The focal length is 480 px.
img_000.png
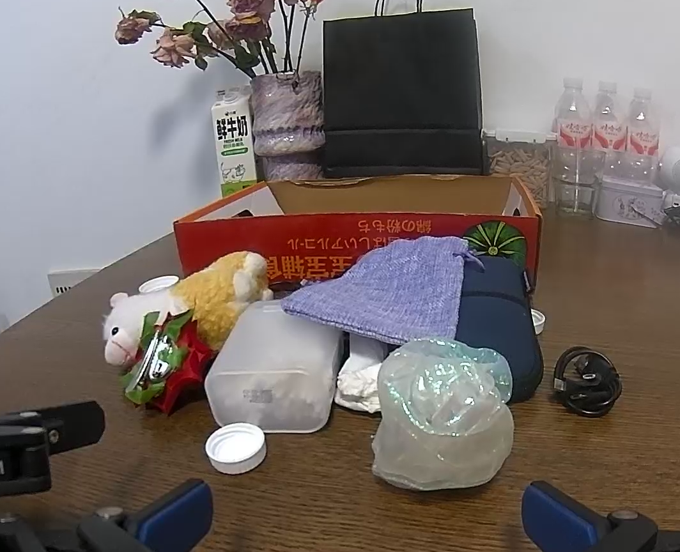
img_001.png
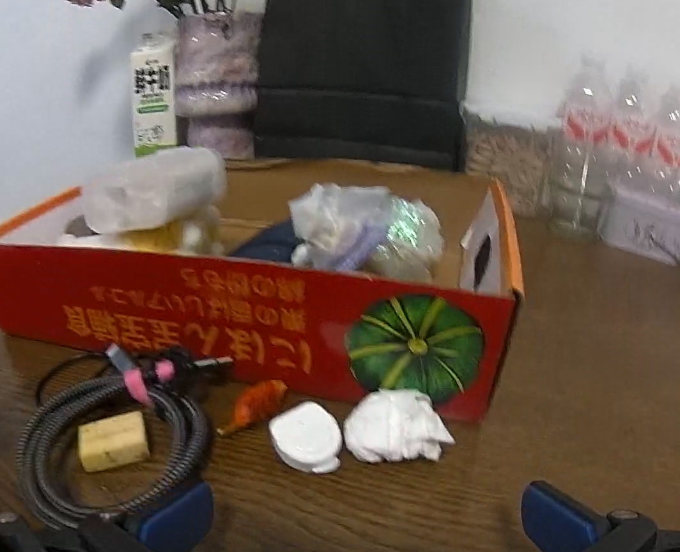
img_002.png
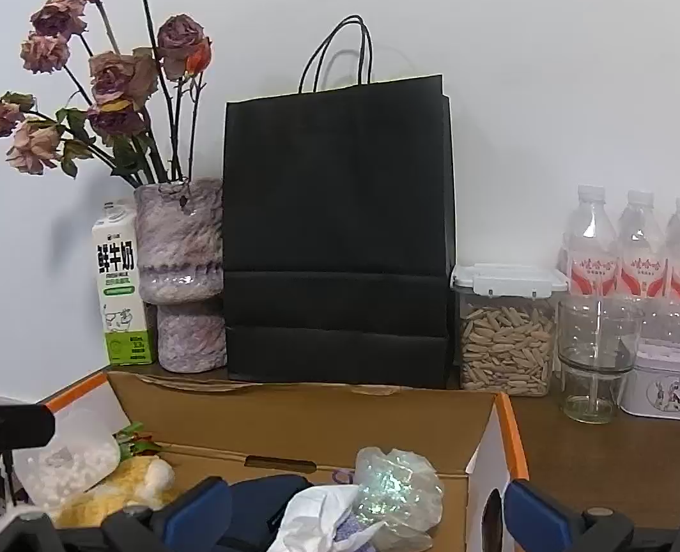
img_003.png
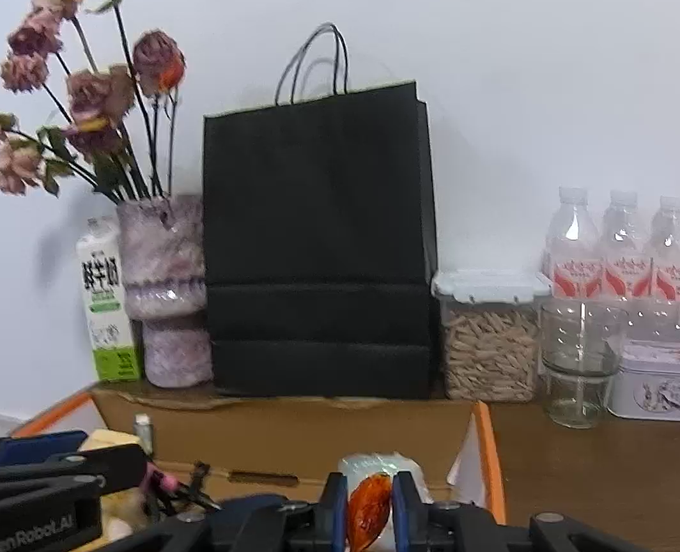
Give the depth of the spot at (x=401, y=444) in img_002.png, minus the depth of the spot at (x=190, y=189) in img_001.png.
4.3 cm
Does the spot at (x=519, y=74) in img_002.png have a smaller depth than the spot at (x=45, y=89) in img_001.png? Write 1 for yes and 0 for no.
1
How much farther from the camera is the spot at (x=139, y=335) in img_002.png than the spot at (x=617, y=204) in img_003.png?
14.9 cm
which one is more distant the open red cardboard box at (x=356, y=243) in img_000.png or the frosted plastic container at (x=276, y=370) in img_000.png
the open red cardboard box
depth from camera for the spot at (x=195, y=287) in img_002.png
~55.8 cm
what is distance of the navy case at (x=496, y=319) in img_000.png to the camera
~27.5 cm
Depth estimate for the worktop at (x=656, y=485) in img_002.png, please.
~27.8 cm
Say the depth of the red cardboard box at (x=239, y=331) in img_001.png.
~22.1 cm
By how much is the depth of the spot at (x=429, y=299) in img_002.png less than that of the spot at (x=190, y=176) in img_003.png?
18.2 cm
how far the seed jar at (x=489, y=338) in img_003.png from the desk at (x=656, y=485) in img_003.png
~22.1 cm
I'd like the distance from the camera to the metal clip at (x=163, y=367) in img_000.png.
~26.7 cm
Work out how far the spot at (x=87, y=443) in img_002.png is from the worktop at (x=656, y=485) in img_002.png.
~39.8 cm
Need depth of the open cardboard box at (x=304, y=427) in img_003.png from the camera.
~33.3 cm
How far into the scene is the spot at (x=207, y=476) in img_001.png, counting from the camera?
~18.2 cm
